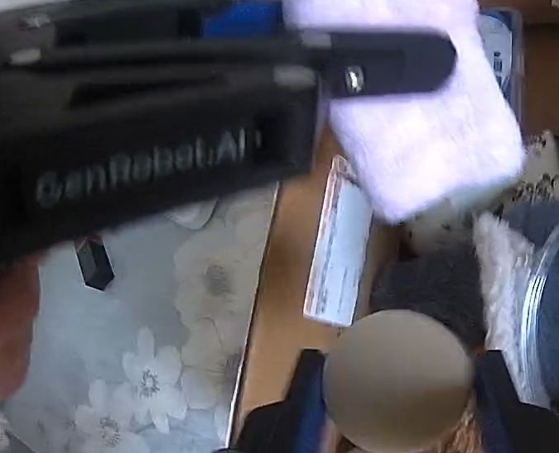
Give the 3D distance separating the surface at (x=190, y=232) and the surface at (x=393, y=246). I need it in metres. Round it. Digits only. Answer: 0.17
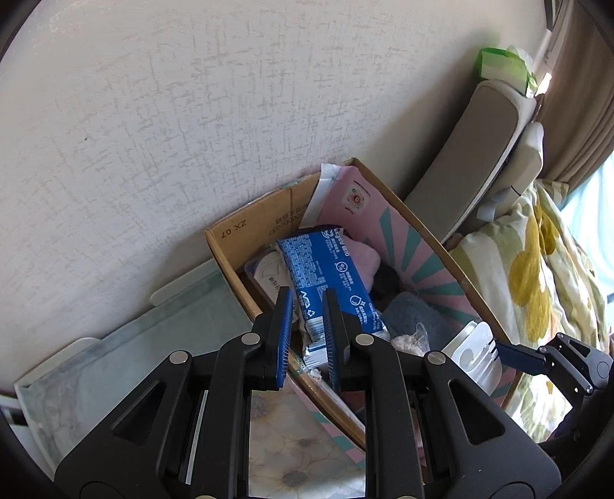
Give the 3D distance separating the surface at (x=233, y=120) and the surface at (x=179, y=131). I need it in metres. Round it. Digits only. Answer: 0.04
